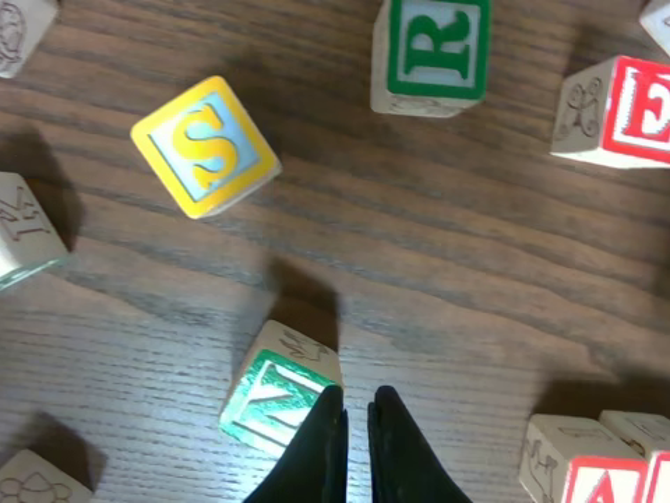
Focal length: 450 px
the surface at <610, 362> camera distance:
6.9 inches
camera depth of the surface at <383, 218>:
6.4 inches
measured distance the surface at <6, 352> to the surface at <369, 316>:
5.0 inches
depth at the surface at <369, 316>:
6.6 inches
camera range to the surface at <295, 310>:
6.5 inches
